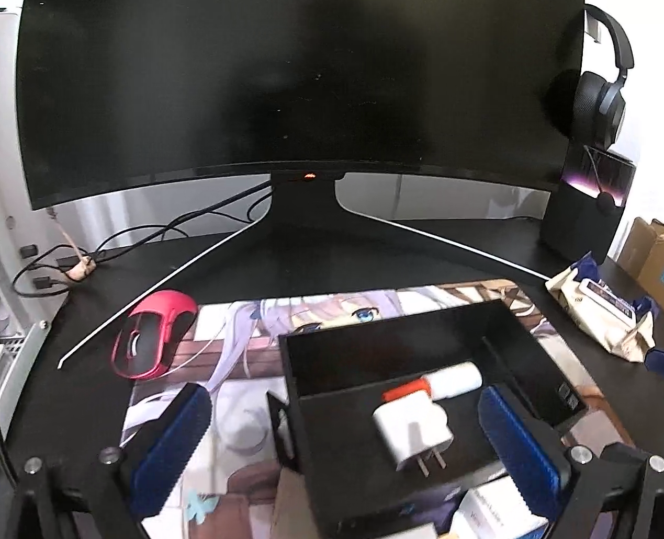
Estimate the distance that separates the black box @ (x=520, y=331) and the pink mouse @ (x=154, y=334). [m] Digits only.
0.297
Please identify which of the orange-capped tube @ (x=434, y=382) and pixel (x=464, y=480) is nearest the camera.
pixel (x=464, y=480)
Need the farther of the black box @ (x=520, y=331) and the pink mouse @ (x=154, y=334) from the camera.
pink mouse
